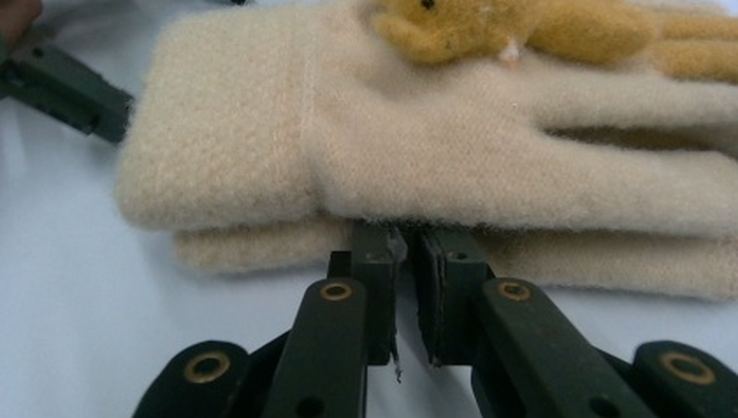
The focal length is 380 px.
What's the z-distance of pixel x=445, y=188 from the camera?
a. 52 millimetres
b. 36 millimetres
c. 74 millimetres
c
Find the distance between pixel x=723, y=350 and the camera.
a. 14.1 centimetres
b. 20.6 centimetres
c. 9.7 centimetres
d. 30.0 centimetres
c
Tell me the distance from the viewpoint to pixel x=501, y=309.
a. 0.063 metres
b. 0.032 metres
a
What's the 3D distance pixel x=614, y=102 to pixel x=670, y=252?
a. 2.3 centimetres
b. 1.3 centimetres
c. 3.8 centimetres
c
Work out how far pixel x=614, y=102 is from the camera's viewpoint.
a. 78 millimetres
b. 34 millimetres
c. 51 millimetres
a
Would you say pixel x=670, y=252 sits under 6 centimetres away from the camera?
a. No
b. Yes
a
